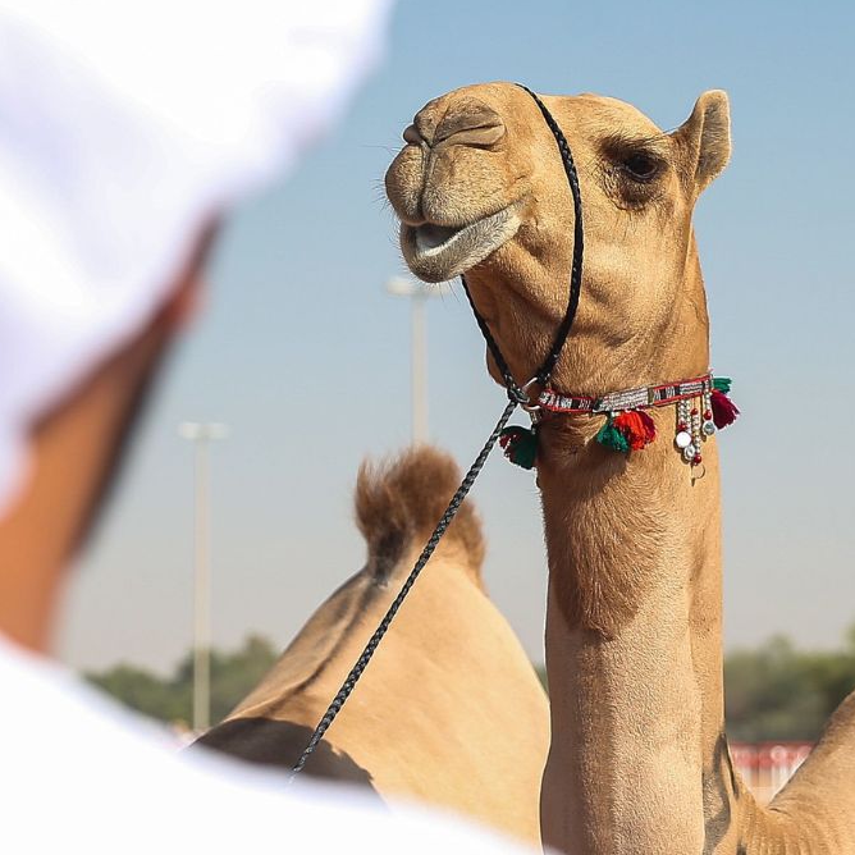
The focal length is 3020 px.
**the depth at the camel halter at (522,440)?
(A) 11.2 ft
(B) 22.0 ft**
(A)

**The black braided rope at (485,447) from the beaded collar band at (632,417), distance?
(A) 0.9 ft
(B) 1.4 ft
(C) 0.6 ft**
(C)

